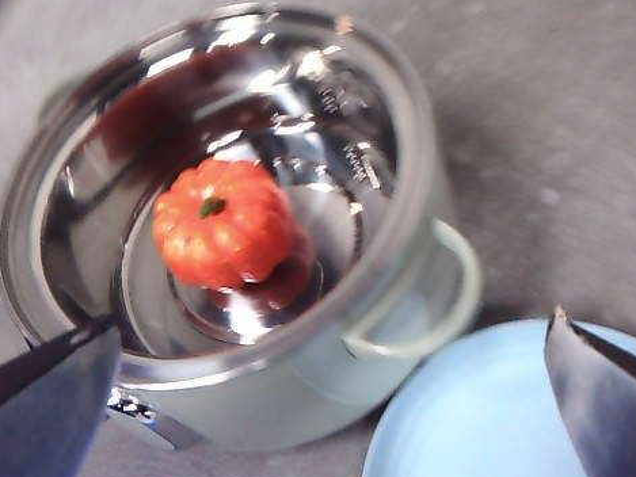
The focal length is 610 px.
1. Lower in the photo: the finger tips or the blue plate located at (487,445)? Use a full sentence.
The blue plate located at (487,445) is lower in the photo.
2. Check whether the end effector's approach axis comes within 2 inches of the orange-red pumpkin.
no
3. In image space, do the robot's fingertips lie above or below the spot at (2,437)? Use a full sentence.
The robot's fingertips appear above the spot at (2,437) in the picture.
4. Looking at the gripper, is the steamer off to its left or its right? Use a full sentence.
To grasp the steamer, the jaws have to slide left.
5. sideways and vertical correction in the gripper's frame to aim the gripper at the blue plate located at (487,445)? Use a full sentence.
To center the blue plate located at (487,445) on the tool axis, the gripper moves 3.3 inches right and 6.7 inches down.
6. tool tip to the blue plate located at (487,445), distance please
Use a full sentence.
The distance separating the blue plate from the fingertips is 9.6 inches.
